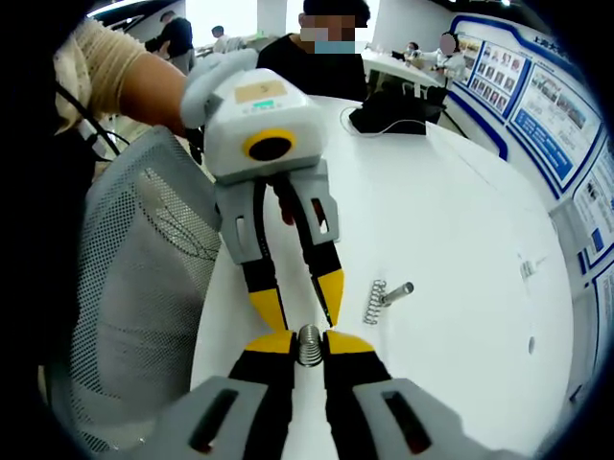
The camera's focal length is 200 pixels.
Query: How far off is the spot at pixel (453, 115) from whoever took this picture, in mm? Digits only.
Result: 2306
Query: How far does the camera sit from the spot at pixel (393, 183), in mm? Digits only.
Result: 327
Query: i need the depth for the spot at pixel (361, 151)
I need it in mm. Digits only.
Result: 367
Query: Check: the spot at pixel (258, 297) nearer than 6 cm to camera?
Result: No
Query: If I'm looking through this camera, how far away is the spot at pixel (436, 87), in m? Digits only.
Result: 1.298
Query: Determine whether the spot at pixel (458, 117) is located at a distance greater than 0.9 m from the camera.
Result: Yes
